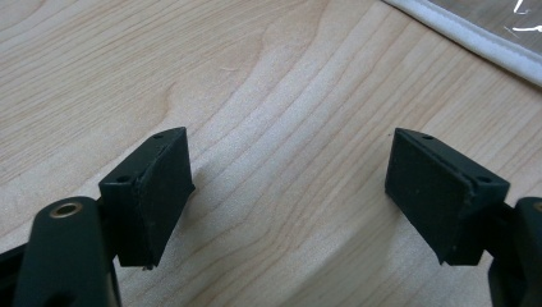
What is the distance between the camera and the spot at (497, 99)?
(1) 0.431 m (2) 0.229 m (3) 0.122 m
3

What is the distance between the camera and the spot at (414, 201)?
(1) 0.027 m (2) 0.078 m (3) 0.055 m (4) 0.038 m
2

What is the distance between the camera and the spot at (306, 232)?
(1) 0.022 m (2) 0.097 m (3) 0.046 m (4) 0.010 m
2

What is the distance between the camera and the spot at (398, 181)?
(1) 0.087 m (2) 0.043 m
1

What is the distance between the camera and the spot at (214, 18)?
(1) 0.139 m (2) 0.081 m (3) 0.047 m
1

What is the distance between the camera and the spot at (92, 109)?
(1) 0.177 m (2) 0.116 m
2

